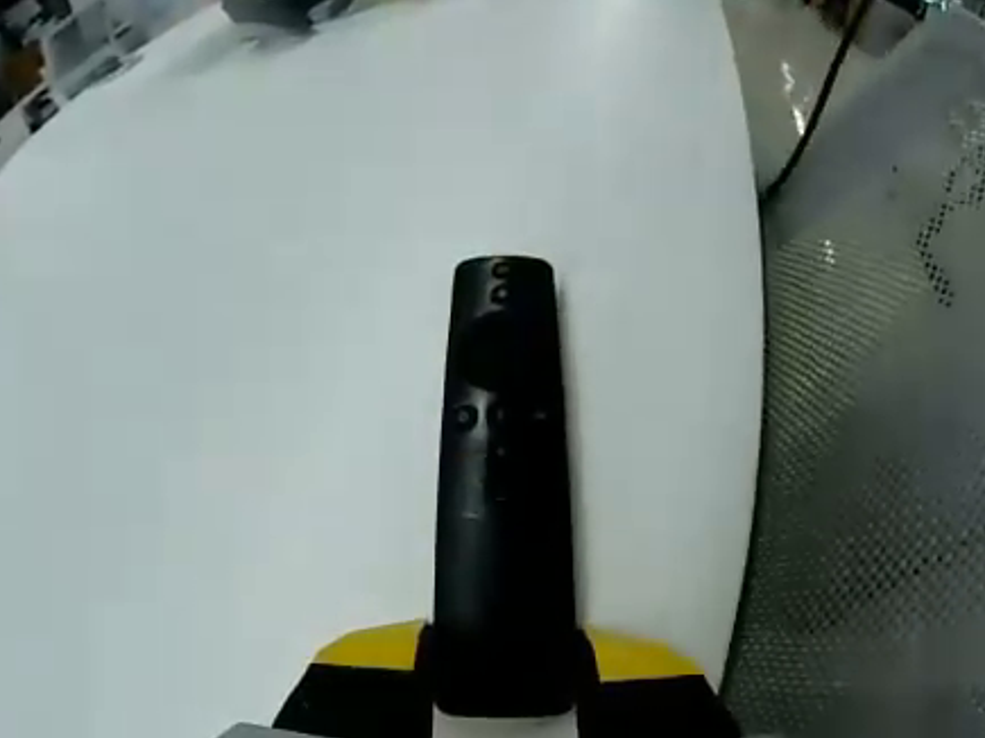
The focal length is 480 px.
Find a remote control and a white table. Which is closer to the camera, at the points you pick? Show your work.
Remote control: at (499, 462), depth ≈ 12.4 cm
White table: at (170, 395), depth ≈ 16.3 cm
Depths: 12.4 < 16.3
Closer to the camera: remote control
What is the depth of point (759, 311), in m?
0.174
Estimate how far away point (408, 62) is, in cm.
30.9
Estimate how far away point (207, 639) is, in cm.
11.6
